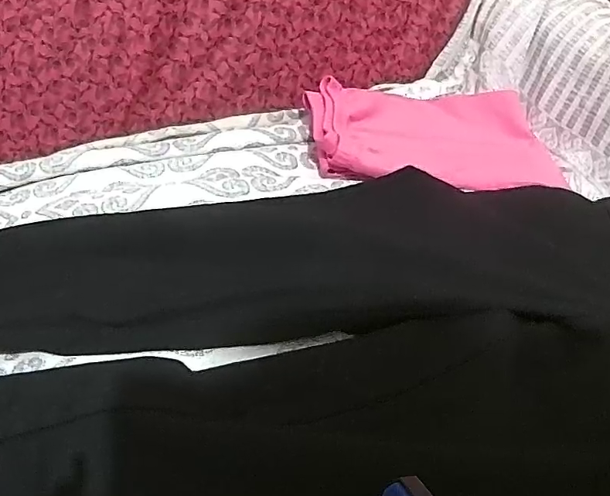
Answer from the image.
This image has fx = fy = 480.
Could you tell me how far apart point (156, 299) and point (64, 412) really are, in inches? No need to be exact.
Around 4 in, point to point.
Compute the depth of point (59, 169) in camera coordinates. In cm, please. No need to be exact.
Somewhere near 43 cm.
